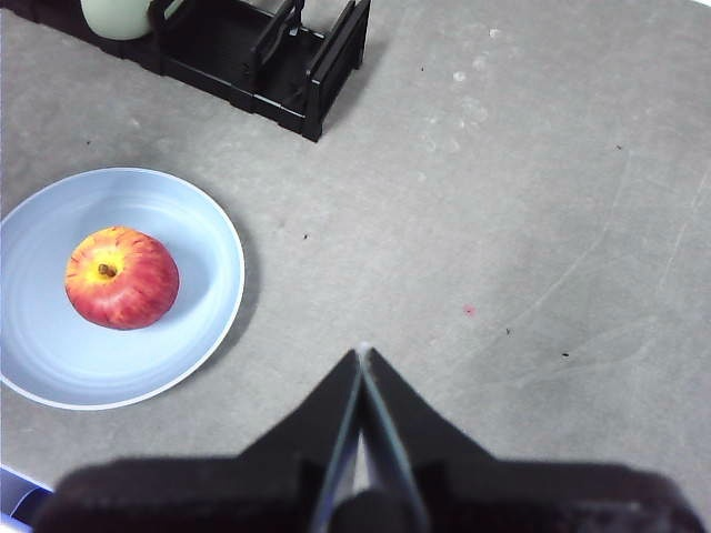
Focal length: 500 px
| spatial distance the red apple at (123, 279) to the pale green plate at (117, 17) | 239 mm. |
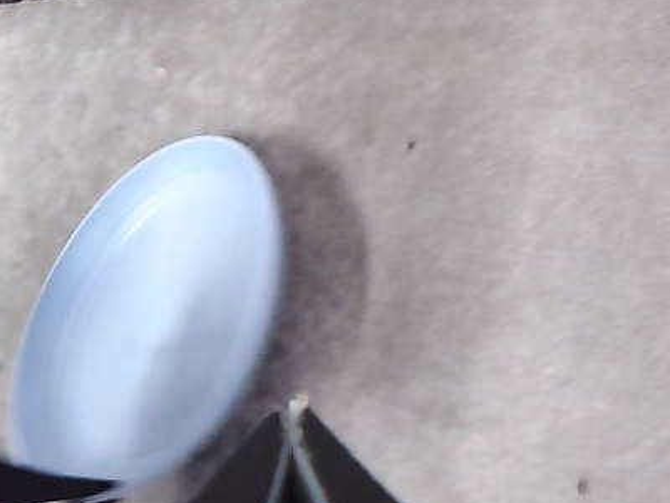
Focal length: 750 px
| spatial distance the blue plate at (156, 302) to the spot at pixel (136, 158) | 101 mm. |
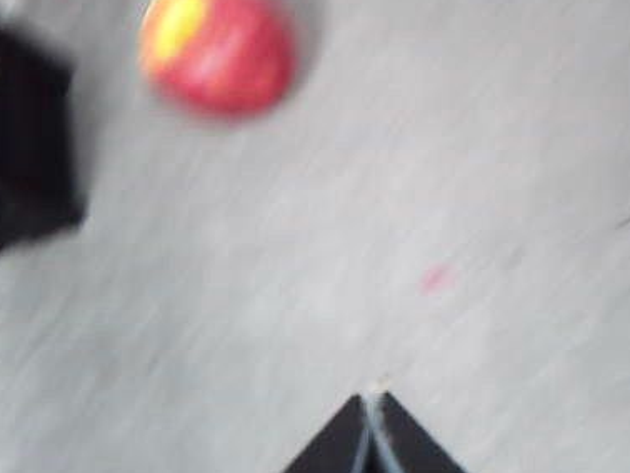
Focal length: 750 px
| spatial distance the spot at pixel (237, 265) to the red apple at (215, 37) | 113 mm. |
